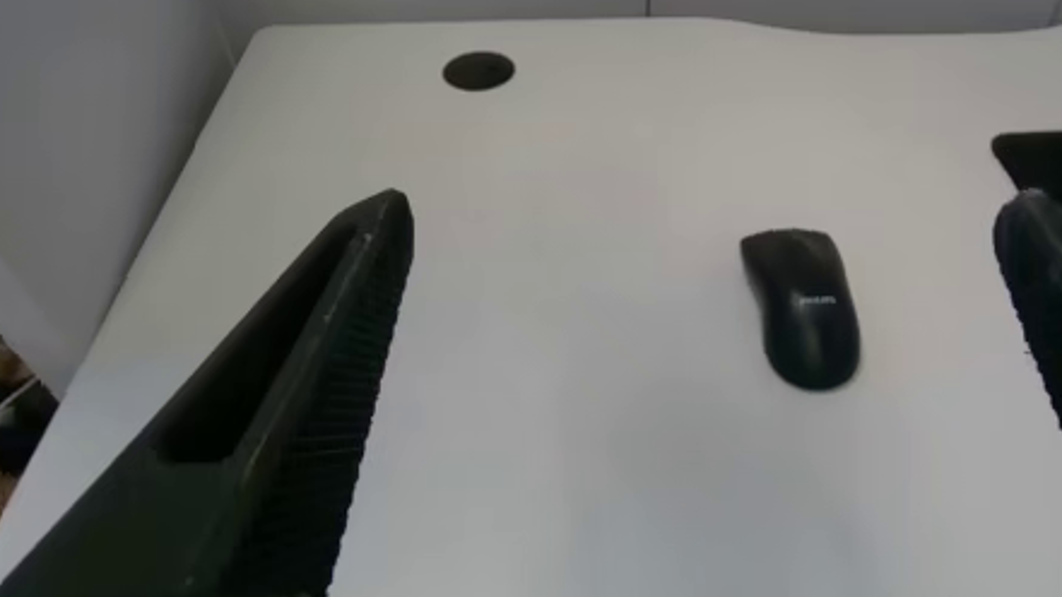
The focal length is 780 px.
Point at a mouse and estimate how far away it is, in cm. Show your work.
Pixel: (793, 263)
Edge pixels: (762, 319), (851, 297)
Span in pixels = √((851 - 762)² + (319 - 297)²) = 92 px
True span ≈ 5.1 cm
Depth = focal length · true span / span in pixels = 780 · 5.1 / 92 = 43.2 cm
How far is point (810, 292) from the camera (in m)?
0.436
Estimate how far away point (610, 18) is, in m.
0.748
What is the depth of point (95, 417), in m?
0.405
